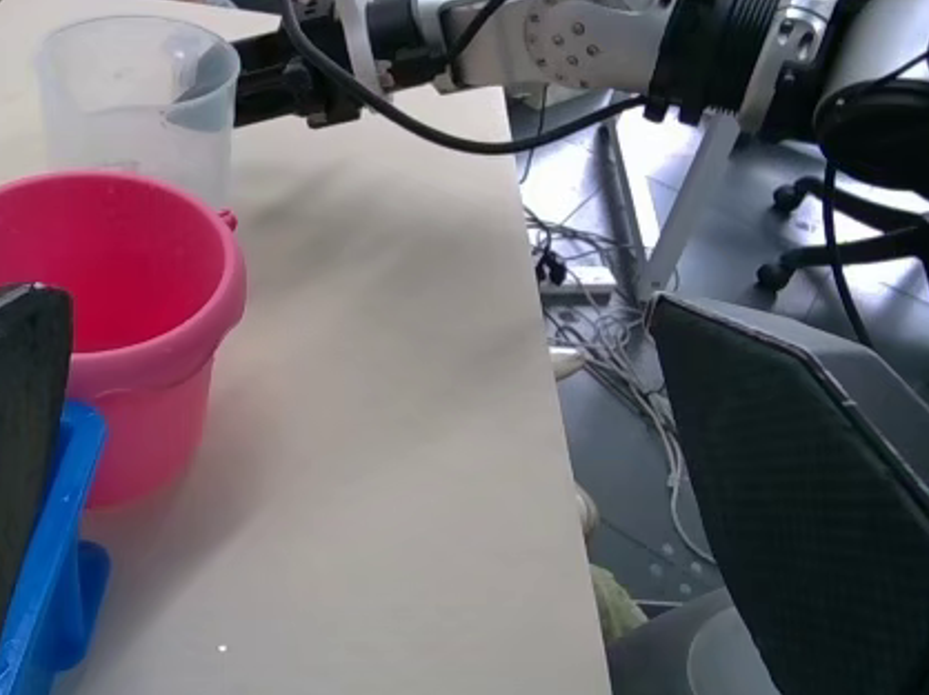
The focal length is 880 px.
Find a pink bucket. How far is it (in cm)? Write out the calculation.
Position in the image: (150, 263)
Endpoints: (8, 185), (203, 415)
Size in pixels = sqrt((203 - 8)^2 + (415 - 185)^2) = 302 px
Physical size: about 10.5 cm
Distance from the camera = focal length * physical size / size in pixels = 880 * 10.5 / 302 = 30.6 cm
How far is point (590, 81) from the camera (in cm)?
40.1
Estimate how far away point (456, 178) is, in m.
0.478
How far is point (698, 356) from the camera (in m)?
0.092
